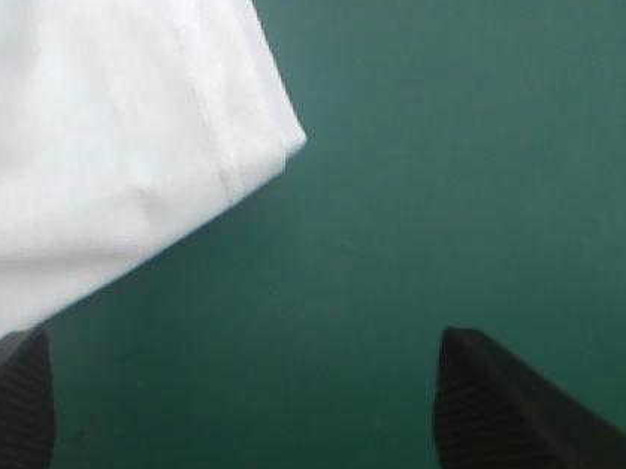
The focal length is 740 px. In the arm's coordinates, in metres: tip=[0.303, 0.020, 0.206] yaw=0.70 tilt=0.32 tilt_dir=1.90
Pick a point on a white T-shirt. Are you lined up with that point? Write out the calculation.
White T-shirt: at (18, 84)
Where the gripper would land: (188, 257)
Gap right in the picture: about -0.054 m
Gap up in the picture: about 0.055 m
Picture right, in the arm's axes = (cos(yaw), sin(yaw)) = (cos(0.70), sin(0.70)) = (0.765, 0.644)
Picture up, in the arm's axes = (-sin(yaw), cos(yaw)) = (-0.644, 0.765)
Move = gap right * picture right + gap up * picture up = -0.054 * (0.765, 0.644) + 0.055 * (-0.644, 0.765) = (-0.077, 0.007) m
Target = tip + move = (0.303, 0.020) + (-0.077, 0.007) = (0.226, 0.027) m
Length of the move = sqrt((-0.077)^2 + 0.007^2) = 0.077 m
Lined up (within 0.02 m)? 0.077 >= 0.02, so no
